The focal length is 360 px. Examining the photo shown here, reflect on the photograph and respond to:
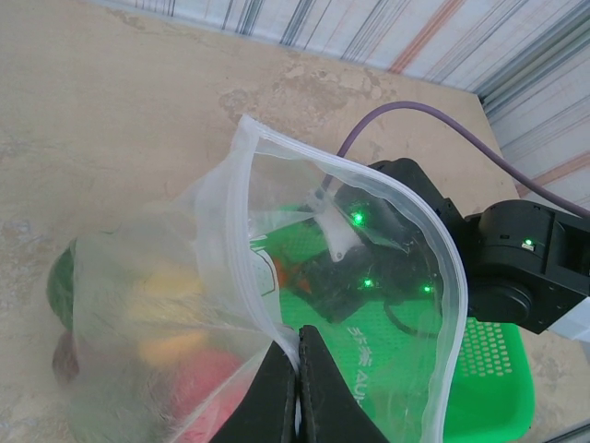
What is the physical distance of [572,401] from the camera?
2.005 ft

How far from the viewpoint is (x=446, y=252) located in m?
0.18

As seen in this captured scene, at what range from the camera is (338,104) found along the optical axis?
0.65m

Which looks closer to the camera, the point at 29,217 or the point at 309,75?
the point at 29,217

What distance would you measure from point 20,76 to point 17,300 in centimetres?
27.5

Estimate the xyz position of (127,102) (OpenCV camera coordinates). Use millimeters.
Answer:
(-220, -156, 480)

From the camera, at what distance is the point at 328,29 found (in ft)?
2.20

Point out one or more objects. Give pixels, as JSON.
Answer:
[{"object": "zipper", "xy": [245, 240]}]

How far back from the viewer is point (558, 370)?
2.054 feet

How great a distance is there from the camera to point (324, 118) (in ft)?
2.04

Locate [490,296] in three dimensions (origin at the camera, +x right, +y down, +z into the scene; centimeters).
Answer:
(13.1, 5.1, 23.5)

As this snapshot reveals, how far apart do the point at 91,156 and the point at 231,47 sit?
30.5cm

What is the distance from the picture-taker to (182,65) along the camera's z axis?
542mm

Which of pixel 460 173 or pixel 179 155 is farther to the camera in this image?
pixel 460 173

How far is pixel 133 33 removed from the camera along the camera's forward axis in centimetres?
52.7

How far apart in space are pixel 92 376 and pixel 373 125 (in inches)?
22.82

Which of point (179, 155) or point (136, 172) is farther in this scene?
point (179, 155)

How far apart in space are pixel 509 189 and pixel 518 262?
0.65 meters
